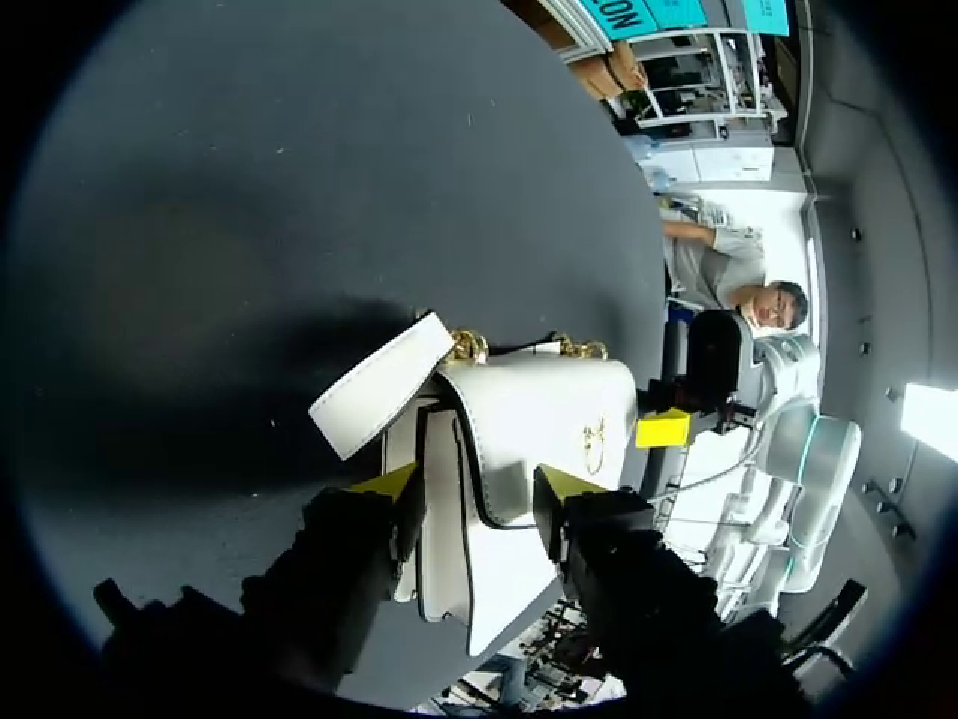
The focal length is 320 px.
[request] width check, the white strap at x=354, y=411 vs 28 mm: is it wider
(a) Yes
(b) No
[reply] b
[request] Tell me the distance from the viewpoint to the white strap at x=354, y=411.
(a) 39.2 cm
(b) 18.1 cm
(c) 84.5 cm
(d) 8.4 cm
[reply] d
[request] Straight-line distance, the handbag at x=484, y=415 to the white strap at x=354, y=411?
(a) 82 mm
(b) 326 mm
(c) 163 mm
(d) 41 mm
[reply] d
